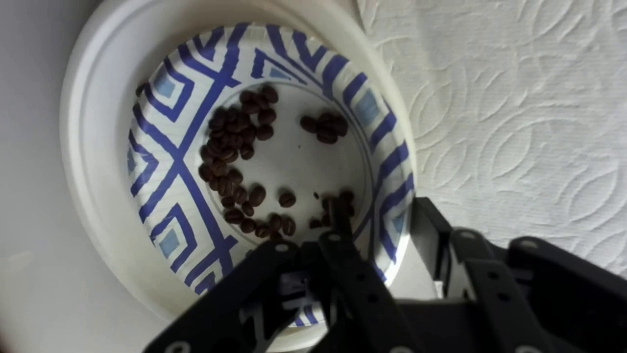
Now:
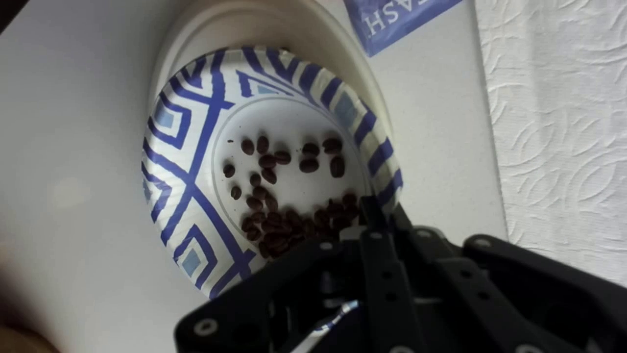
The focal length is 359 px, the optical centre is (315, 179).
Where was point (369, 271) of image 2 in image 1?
on the gripper
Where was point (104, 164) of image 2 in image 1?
[18, 171]
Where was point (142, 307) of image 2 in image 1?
[77, 320]
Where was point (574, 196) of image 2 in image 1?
[488, 172]
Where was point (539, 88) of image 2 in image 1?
[428, 39]
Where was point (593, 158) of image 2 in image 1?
[504, 122]
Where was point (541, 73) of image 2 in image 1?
[428, 20]
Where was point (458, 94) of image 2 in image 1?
hidden
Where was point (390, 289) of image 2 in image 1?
on the gripper
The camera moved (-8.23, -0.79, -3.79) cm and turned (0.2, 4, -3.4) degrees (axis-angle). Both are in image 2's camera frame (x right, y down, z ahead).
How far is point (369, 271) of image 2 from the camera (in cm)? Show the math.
Same point in image 1: it moves with the camera, so can't triangulate
Depth by eye ≈ 9.9 cm
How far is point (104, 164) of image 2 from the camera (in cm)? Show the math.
Same point in image 1: (18, 171)
Lens distortion: small
With the camera's turn undone = (18, 171) rotated by (-0.2, -4, 3.4) degrees = (-26, 152)
Shift in x = -26 - 104 = -130 px
Pixels from centre = -26 - 315 = -341 px
Depth = (focal length × move right - pixels from centre × move ahead) / shift = (359 × (-8.23) - (-341) × (-3.79)) / (-130) = (-2954.57 - 1292.39) / (-130) = -4246.96 / (-130) = 32.7 cm
